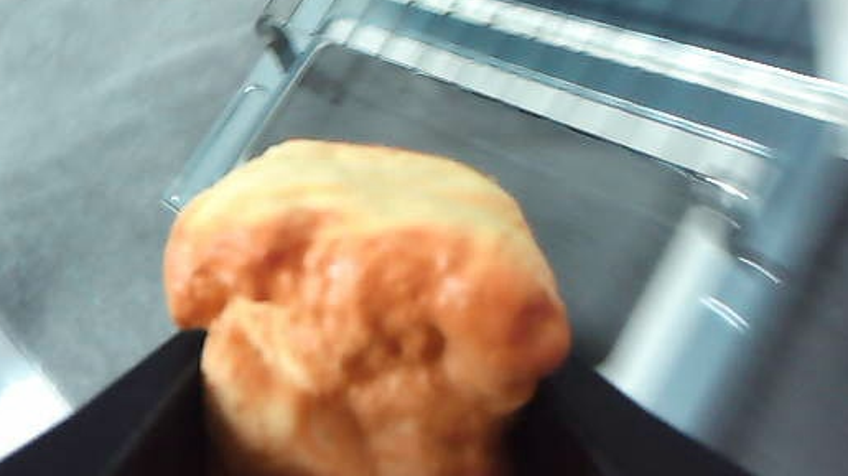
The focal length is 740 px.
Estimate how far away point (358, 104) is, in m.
0.439
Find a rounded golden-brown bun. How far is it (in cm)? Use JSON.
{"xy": [368, 353], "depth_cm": 8.2}
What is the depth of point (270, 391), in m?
0.084
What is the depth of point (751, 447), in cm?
26.8
